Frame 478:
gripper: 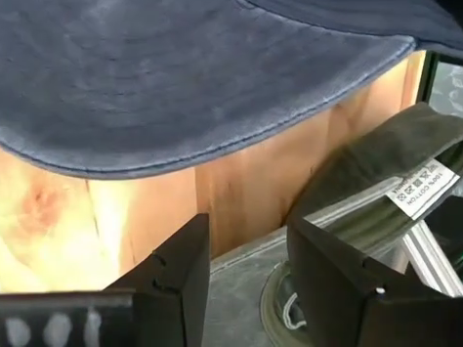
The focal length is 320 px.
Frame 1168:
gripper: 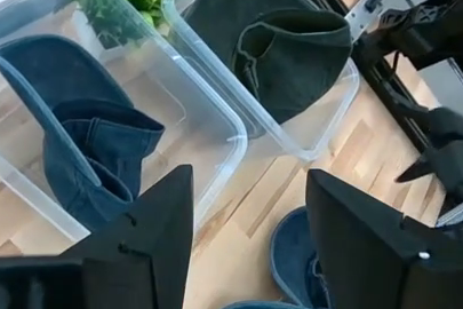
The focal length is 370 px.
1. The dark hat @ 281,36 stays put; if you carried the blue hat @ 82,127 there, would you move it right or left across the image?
Right
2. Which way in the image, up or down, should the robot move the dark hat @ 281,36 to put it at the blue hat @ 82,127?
Down
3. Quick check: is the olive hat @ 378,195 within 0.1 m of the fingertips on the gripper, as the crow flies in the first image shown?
Yes
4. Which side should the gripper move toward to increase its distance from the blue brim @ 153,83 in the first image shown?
Right
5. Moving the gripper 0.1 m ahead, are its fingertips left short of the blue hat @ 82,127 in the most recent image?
Yes
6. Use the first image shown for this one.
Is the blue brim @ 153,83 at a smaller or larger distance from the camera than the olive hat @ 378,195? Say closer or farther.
Closer
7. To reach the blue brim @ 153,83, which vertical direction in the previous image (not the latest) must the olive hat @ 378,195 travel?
Up
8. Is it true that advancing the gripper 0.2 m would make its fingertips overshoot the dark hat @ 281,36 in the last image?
No
